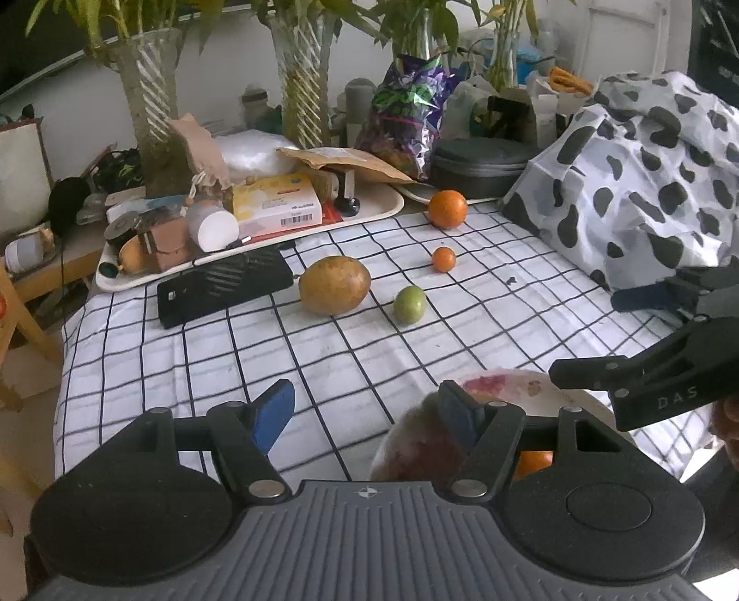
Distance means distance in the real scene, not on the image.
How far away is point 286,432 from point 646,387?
221 millimetres

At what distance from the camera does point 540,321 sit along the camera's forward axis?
0.314 metres

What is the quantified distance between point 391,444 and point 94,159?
40.08 inches

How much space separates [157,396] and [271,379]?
0.101 meters

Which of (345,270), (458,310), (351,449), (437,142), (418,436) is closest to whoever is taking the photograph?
(418,436)

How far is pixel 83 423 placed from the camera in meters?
0.209

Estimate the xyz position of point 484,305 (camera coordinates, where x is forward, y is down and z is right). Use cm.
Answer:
(32.9, -0.2, 11.7)

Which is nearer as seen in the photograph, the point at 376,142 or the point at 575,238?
the point at 575,238

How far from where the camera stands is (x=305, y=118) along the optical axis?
18.23 inches

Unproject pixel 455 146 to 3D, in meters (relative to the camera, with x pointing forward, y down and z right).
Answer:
(0.483, -0.251, 0.138)

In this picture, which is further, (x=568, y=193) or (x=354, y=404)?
(x=568, y=193)

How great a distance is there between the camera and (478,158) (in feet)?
1.455

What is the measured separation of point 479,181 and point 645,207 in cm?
27.3

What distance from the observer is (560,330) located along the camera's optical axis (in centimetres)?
30.5

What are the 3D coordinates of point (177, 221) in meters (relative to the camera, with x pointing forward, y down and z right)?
(0.337, -0.097, -0.214)

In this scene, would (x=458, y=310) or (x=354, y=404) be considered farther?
(x=458, y=310)

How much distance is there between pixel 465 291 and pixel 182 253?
0.315 metres

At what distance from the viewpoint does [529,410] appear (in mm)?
229

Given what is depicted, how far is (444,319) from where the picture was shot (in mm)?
318

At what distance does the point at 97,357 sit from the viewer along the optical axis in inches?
10.25

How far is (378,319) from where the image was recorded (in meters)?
0.314

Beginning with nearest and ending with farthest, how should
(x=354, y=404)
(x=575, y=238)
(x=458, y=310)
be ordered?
(x=354, y=404)
(x=458, y=310)
(x=575, y=238)

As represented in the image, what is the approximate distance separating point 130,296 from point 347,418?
28.4 cm
